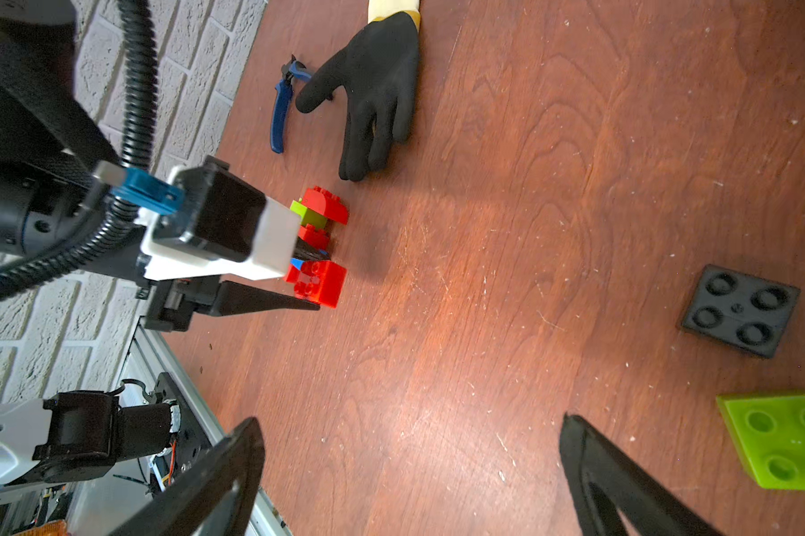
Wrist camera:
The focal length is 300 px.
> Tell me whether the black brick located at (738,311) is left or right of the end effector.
Right
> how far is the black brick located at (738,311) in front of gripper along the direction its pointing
2.1 in
